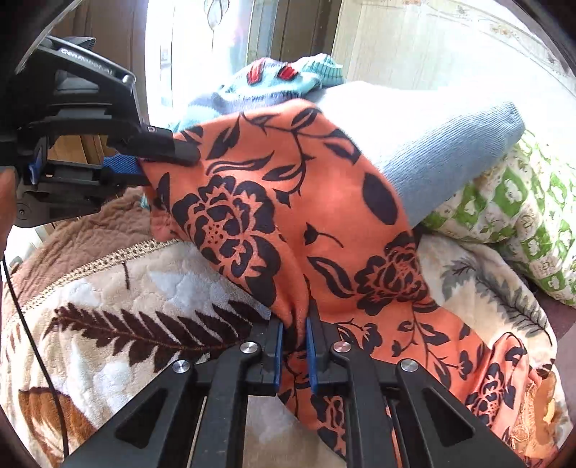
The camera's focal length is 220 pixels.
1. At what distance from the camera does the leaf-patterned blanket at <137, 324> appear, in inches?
3.9
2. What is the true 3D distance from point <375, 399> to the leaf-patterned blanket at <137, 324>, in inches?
4.8
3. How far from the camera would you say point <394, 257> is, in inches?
4.5
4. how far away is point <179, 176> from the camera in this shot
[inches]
4.5
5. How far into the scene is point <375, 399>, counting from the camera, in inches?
2.0
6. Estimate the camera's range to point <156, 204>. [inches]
5.1
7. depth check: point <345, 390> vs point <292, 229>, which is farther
point <292, 229>
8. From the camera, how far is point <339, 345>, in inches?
3.1
